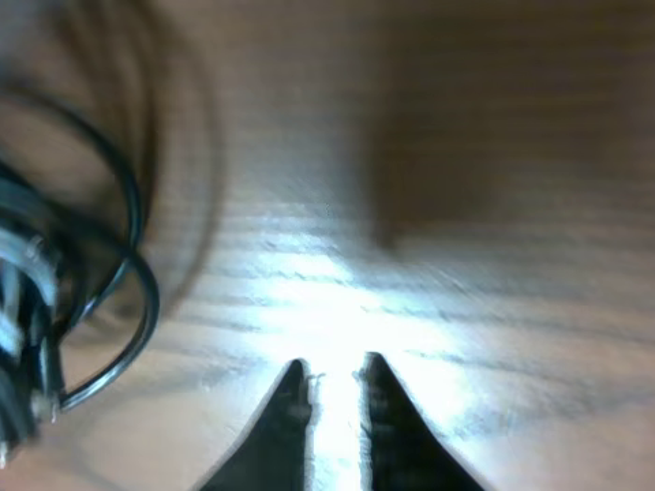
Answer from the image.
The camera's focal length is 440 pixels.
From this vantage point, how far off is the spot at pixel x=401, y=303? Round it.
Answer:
5in
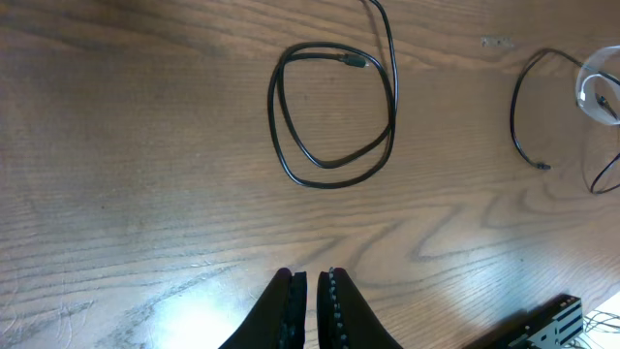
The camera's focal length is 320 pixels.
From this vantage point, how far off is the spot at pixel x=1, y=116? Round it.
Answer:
8in
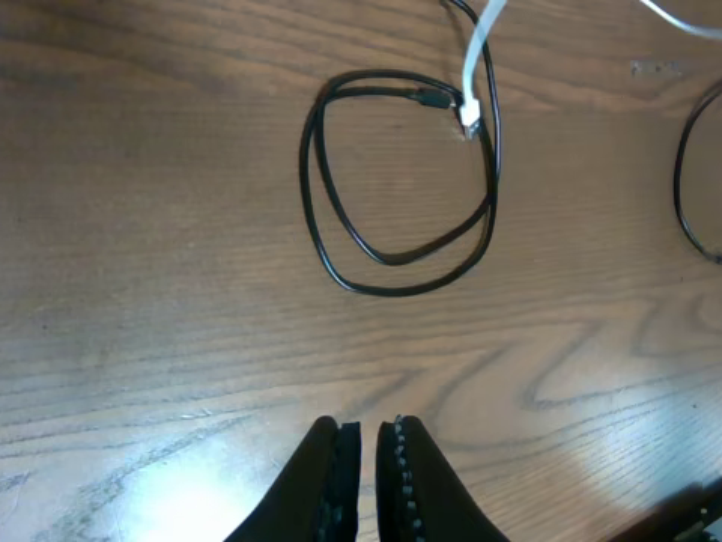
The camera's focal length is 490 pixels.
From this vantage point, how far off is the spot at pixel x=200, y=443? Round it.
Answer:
10in
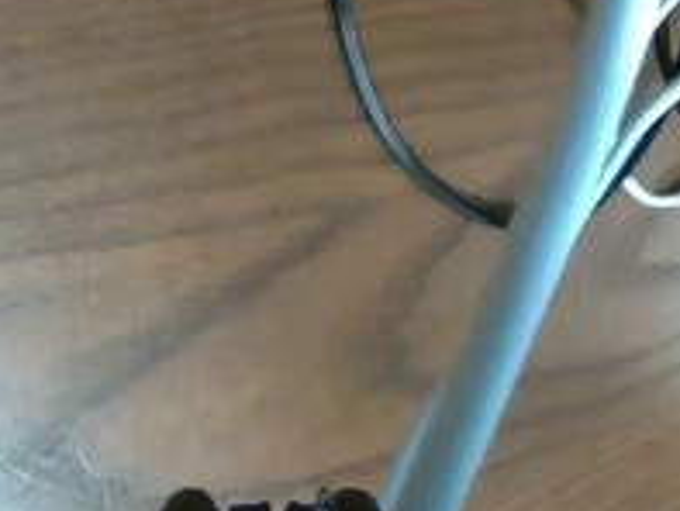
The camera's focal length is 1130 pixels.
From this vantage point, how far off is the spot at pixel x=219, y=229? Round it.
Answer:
11in
